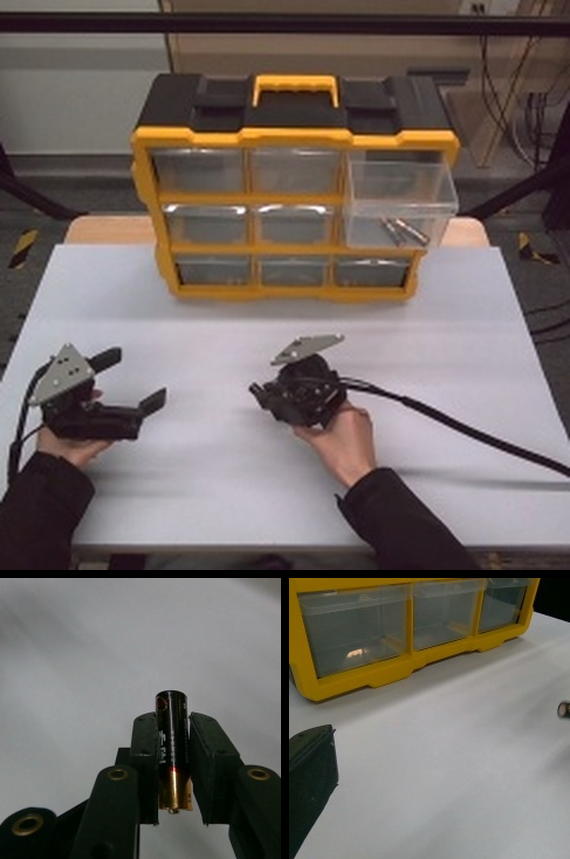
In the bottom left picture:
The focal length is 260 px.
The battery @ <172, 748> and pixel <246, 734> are 8.0 cm apart.
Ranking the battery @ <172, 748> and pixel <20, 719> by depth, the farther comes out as pixel <20, 719>.
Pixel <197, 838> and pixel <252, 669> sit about 11.4 cm from each other.
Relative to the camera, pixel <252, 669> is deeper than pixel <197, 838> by 4.1 cm.
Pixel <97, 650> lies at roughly 20.6 cm from the camera.
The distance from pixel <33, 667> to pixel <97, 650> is 5.4 cm.
